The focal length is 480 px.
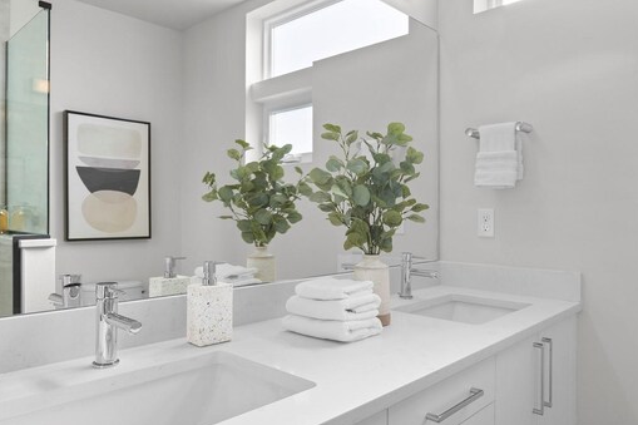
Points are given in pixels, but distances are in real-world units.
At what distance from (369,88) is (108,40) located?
106cm

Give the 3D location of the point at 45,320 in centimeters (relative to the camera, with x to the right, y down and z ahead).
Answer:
(-56, 22, 99)

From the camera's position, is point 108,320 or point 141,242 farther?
point 141,242

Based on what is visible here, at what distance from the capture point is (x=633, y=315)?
158cm

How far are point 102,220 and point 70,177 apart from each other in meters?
0.11

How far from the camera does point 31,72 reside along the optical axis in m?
0.95

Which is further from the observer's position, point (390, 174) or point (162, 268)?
point (390, 174)

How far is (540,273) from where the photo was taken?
5.88ft

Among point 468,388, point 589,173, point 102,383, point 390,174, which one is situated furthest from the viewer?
point 589,173

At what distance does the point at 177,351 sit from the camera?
3.54 feet

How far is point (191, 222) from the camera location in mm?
1225

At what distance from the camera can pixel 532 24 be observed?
5.92ft

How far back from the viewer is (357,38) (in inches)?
71.1

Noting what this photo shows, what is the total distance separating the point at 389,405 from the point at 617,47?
1488 millimetres

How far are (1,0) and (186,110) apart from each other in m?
0.43

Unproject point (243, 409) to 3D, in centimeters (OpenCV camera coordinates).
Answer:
(-15, 40, 99)

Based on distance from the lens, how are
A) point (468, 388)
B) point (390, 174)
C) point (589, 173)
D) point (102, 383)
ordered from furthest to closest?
1. point (589, 173)
2. point (390, 174)
3. point (468, 388)
4. point (102, 383)

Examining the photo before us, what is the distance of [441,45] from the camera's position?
2107 mm

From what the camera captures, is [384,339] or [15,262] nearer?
[15,262]

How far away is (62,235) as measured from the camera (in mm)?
1020

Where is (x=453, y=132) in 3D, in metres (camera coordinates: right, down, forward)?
(0.58, -0.35, 2.06)

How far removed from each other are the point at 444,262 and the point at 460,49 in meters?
0.92

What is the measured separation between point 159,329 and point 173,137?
47cm
